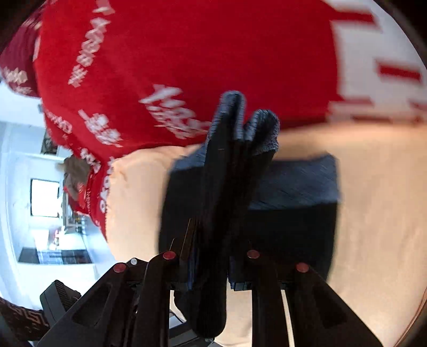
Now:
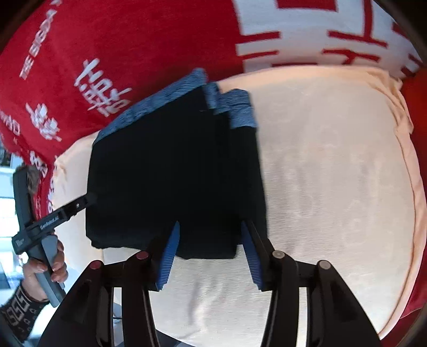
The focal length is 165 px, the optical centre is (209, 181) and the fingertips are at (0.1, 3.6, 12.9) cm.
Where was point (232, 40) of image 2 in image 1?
[326, 97]
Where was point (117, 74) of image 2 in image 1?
[200, 107]
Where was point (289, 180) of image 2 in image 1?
[352, 241]
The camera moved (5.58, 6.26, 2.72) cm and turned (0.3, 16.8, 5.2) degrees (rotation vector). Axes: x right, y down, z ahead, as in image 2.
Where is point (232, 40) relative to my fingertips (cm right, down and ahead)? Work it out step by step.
In image 1: (326, 97)
Lens distortion: too large to triangulate
Depth by eye ≈ 14.1 cm
Right of the camera ≈ 2.7 cm
Down from the camera ≈ -16.6 cm
Offset = (right, down, depth) - fingertips = (2.7, -16.6, 14.1) - (0.1, 3.6, 12.9) = (2.6, -20.2, 1.2) cm
Would the fingertips close on that exact spot? no
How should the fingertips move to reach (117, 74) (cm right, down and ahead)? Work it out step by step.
In image 1: (200, 107)
Lens distortion: too large to triangulate
Depth by eye ≈ 19.0 cm
Right of the camera ≈ -14.7 cm
Down from the camera ≈ -16.9 cm
Offset = (right, down, depth) - fingertips = (-14.7, -16.9, 19.0) - (0.1, 3.6, 12.9) = (-14.8, -20.5, 6.1) cm
Would the fingertips close on that exact spot? no
